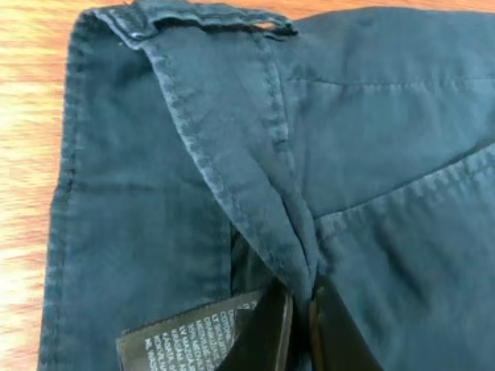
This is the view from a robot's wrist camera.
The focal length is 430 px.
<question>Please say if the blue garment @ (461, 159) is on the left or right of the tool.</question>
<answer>Right.</answer>
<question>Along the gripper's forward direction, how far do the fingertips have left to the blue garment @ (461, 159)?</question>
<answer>63mm.</answer>
